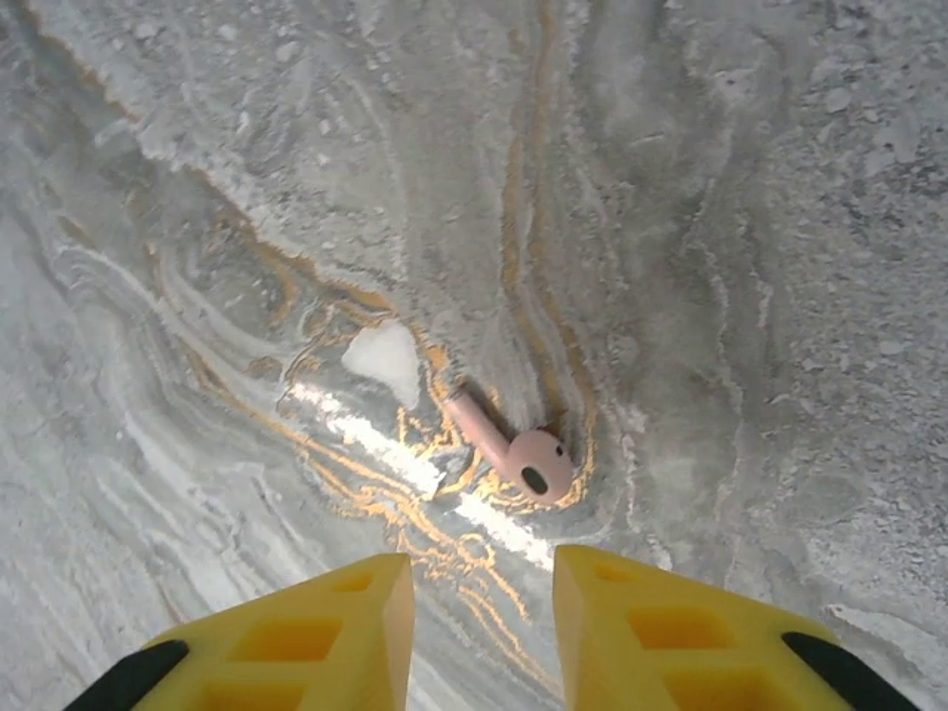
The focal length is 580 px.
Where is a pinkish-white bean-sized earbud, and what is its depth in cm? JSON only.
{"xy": [535, 462], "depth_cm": 12.6}
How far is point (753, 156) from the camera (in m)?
0.11
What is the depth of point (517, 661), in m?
0.14
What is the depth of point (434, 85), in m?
0.12
